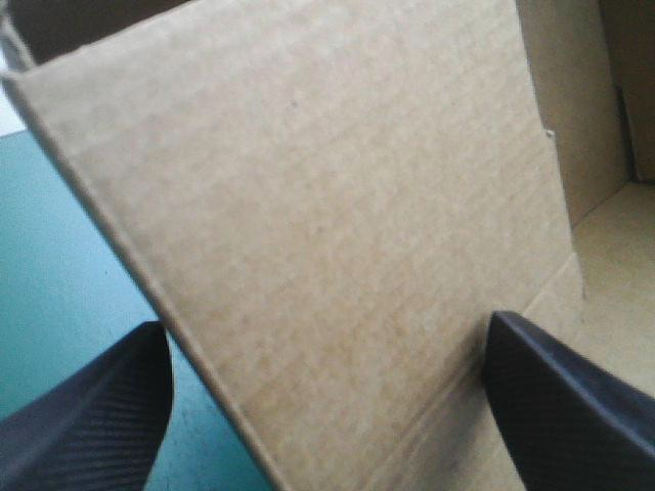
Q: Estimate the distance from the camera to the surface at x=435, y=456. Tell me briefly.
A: Somewhere near 11.6 centimeters.
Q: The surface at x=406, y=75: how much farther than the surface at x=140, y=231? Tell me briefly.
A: Just about 3.0 centimeters.
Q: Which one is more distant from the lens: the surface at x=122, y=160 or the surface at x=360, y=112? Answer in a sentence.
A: That would be the surface at x=360, y=112.
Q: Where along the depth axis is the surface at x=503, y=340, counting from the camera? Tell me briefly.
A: Estimated at 10.8 centimeters.
